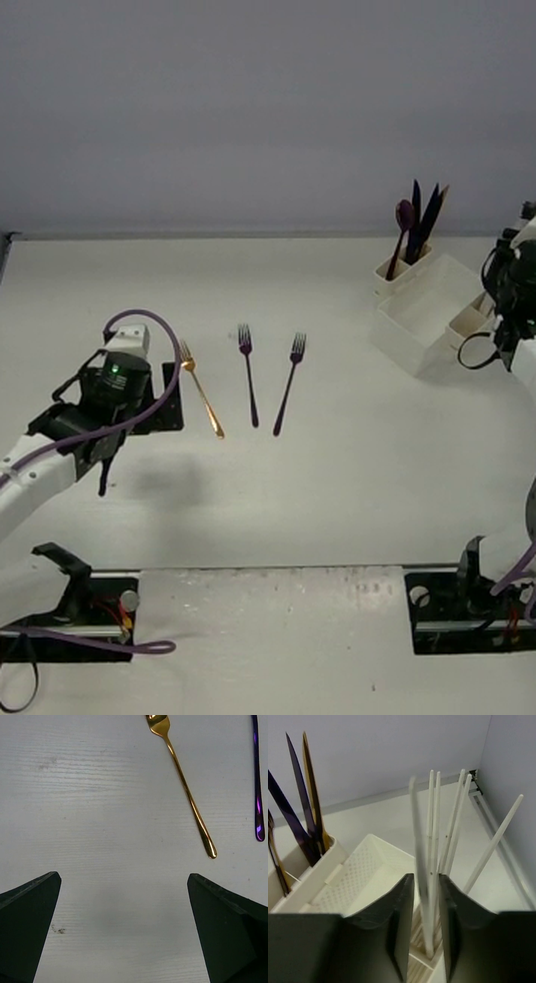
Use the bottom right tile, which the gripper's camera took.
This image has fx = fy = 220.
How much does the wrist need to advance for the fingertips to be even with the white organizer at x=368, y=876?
12.0 centimetres forward.

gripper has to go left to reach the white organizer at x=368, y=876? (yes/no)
Yes.

